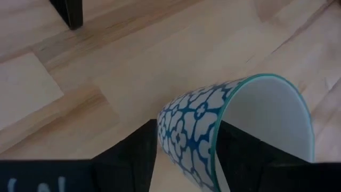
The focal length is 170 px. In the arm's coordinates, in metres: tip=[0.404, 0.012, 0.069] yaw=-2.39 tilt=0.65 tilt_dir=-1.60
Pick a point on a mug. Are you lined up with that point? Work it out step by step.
Mug: pixel (192, 125)
Going straight down, the gripper lands at: (147, 123)
Error right in the image ≈ -0.005 m (measured in the arm's xy plane; from this camera angle, the point appears right of the landing spot)
Error up in the image ≈ 0.002 m
Image right, in the arm's axes = (cos(yaw), sin(yaw)) = (cos(-2.39), sin(-2.39)) = (-0.731, -0.683)
Image up, in the arm's axes = (-sin(yaw), cos(yaw)) = (0.683, -0.731)
Move = error right × image right + error up × image up = -0.005 × (-0.731, -0.683) + 0.002 × (0.683, -0.731) = (0.005, 0.002) m
New position = tip + move = (0.404, 0.012) + (0.005, 0.002) = (0.409, 0.014) m
Distance to move = √(0.005² + 0.002²) = 0.005 m
Lined up (within 0.02 m)? 0.005 < 0.02, so yes
